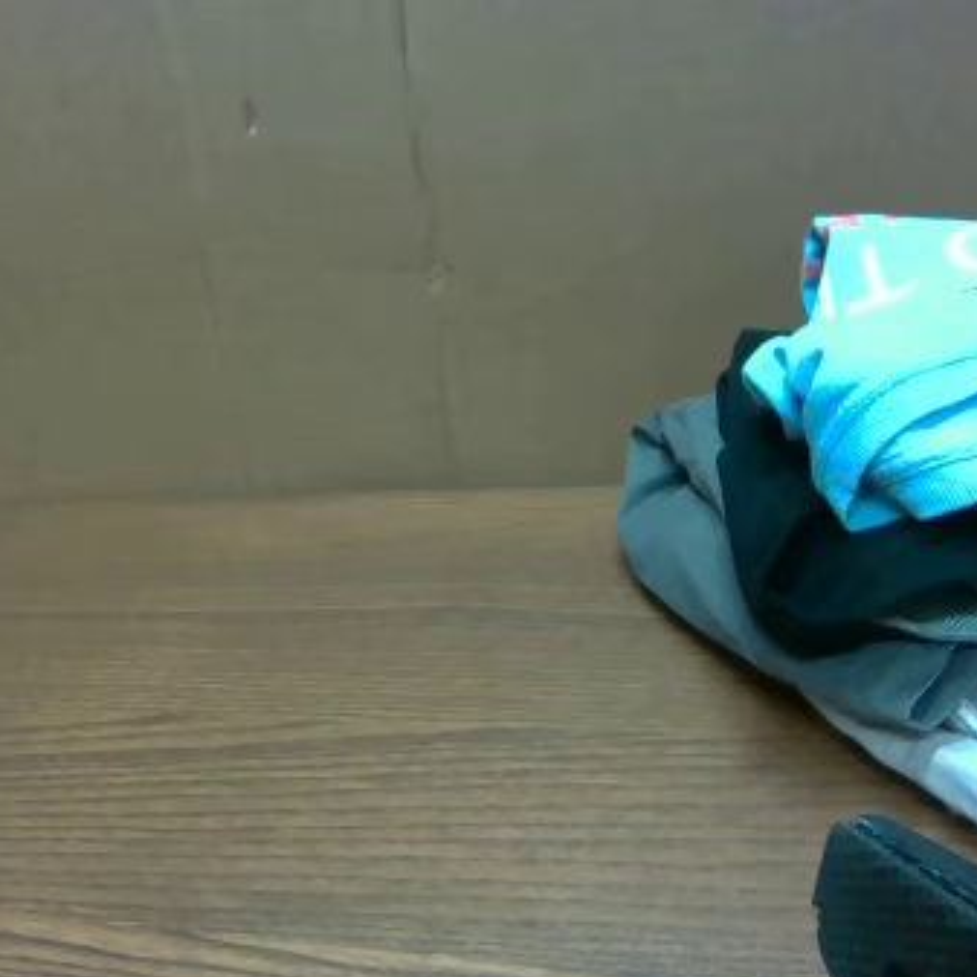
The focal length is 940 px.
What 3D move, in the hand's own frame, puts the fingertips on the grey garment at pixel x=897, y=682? 181 mm right, then 118 mm down, then 204 mm forward.
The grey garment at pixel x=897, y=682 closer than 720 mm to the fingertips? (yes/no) Yes.
